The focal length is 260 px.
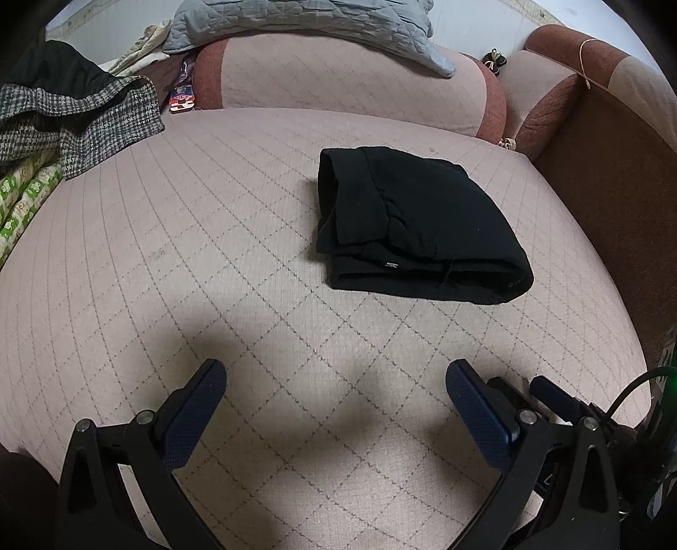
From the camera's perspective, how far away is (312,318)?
194mm

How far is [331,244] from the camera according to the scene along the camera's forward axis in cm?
19.4

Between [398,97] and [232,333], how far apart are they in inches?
22.87

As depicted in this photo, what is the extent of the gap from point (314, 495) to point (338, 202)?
0.670ft

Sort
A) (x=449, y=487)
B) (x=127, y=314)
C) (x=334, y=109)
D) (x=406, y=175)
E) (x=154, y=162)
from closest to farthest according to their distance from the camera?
(x=449, y=487) < (x=127, y=314) < (x=406, y=175) < (x=154, y=162) < (x=334, y=109)

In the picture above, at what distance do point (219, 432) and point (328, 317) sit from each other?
11.6 cm

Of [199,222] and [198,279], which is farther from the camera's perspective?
[199,222]

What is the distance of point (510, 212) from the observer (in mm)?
327

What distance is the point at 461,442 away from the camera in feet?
0.487

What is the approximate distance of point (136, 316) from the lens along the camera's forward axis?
0.169m

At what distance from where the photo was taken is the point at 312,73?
1.389 ft

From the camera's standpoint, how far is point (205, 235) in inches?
8.93

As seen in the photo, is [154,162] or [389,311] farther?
[154,162]

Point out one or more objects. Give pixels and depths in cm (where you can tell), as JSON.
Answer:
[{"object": "sofa", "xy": [211, 262], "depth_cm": 21.0}, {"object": "checked coat", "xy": [76, 118]}, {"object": "pants", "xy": [415, 224], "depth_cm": 17.9}, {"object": "grey quilt", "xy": [305, 21]}]

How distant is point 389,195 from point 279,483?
0.728ft

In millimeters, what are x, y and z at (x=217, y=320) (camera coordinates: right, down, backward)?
(-91, 27, -181)

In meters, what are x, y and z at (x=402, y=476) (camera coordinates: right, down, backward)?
(0.043, 0.127, -0.133)

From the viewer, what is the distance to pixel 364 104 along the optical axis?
0.481 metres
